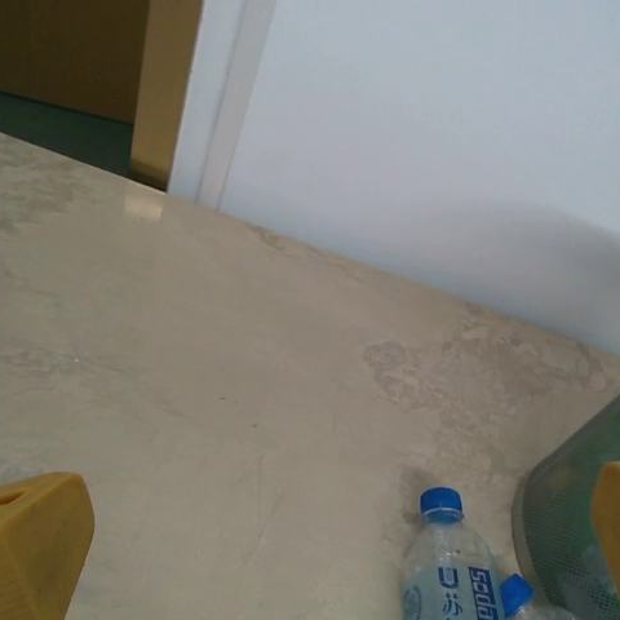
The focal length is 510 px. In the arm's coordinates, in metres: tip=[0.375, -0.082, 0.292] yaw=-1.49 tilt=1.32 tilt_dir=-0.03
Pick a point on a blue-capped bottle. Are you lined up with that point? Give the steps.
Blue-capped bottle: at (448, 575)
Spot straight below the gripper: below the image
Offset right in the image ~ 0.171 m
Offset up in the image ~ 0.081 m
Image right, in the arm's axes = (cos(yaw), sin(yaw)) = (cos(-1.49), sin(-1.49)) = (0.081, -0.997)
Image up, in the arm's axes = (-sin(yaw), cos(yaw)) = (0.997, 0.081)
Move = offset right * image right + offset up * image up = 0.171 * (0.081, -0.997) + 0.081 * (0.997, 0.081) = (0.095, -0.164) m
New position = tip + move = (0.375, -0.082) + (0.095, -0.164) = (0.470, -0.246) m
Length of the move = sqrt(0.095**2 + (-0.164)**2) = 0.190 m
Lined up (within 0.02 m)? 0.190 >= 0.02, so no
